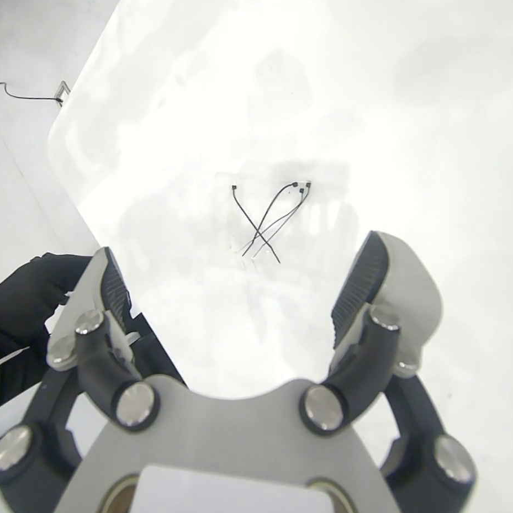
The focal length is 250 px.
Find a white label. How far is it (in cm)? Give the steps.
Pixel: (177, 504)
Edges: (132, 503), (331, 503)
Size in the image = 331 - 132 = 199 px
Physical size: about 3.4 cm
Depth = focal length * physical size / size in the image = 250 * 3.4 / 199 = 4.3 cm
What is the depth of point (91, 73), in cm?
31.7
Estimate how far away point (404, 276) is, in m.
0.077
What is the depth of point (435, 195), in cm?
19.6
